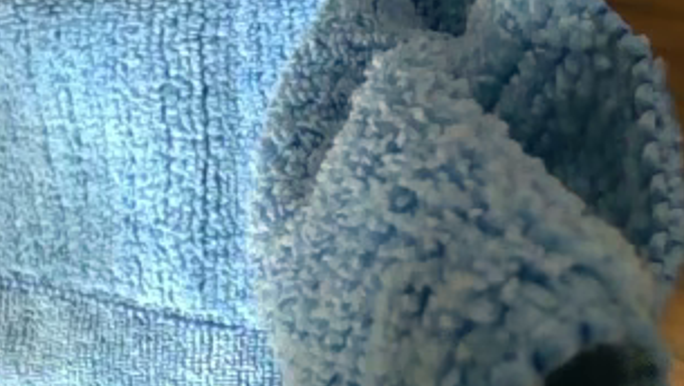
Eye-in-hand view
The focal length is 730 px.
Which has more distance from the camera: point (19, 234) or point (676, 72)? Answer in a sentence.
Of point (676, 72) and point (19, 234), the camera is farther from point (19, 234).
Estimate how far from the lens point (126, 160) is. Answer in a sentence.
Point (126, 160) is at a depth of 15.9 cm.
Verify: point (608, 46) has smaller depth from the camera than point (294, 34).
Yep
nearer the camera? point (615, 167) or point (12, 115)
Answer in a sentence.
From the camera's viewpoint, the closer of point (615, 167) and point (12, 115) is point (615, 167).
Point (126, 160) and point (12, 115): distance? Answer in a sentence.
The distance from point (126, 160) to point (12, 115) is 2.9 cm.
